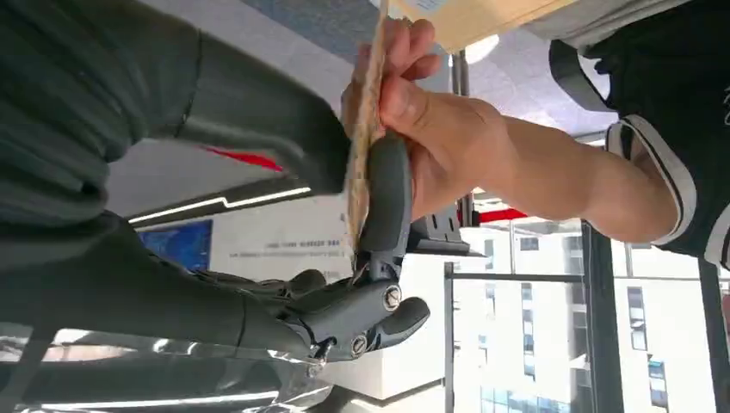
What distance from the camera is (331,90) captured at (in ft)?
7.807

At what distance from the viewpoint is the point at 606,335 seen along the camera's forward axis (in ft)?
8.883

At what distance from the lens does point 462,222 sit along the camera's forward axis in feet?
5.113

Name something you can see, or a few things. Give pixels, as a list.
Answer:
- card (366, 128)

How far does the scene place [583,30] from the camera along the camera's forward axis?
0.637 m
